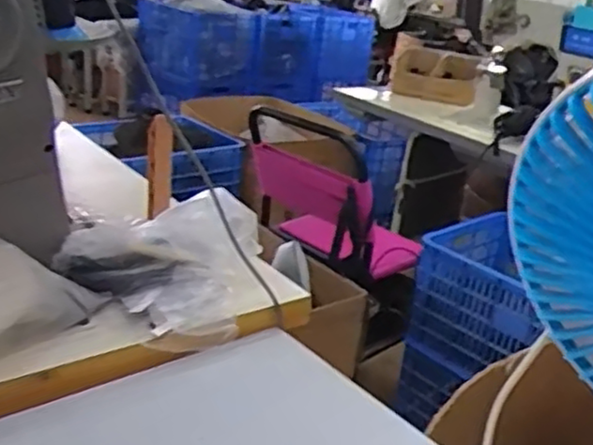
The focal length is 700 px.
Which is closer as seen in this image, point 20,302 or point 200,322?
point 20,302

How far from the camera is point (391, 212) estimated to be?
2466 mm

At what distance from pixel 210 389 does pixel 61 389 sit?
0.574ft

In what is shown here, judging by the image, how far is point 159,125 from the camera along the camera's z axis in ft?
3.520

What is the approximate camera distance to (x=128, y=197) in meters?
1.377

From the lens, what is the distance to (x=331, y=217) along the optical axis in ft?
6.399

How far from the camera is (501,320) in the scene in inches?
65.02

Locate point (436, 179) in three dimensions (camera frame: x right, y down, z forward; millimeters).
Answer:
(489, -149, 2431)

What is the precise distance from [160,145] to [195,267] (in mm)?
233

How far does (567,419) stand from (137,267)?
0.758 meters

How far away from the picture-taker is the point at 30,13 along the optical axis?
2.856 feet

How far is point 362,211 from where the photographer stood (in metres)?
1.596

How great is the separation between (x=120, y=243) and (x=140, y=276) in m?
0.051

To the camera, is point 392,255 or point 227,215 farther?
point 392,255

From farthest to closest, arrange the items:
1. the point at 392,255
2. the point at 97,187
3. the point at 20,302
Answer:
the point at 392,255, the point at 97,187, the point at 20,302

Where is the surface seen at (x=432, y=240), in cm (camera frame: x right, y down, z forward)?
(33.4, 4.5, 171.7)

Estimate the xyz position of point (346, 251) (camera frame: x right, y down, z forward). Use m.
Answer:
(0.126, 0.072, 1.760)

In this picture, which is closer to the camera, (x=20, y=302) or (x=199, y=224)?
(x=20, y=302)

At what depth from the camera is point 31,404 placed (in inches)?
30.32

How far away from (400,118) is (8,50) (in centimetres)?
191.4

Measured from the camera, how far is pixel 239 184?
6.623ft

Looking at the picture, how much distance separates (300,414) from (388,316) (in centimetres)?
99.7

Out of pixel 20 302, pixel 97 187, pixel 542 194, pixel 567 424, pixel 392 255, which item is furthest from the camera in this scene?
pixel 392 255
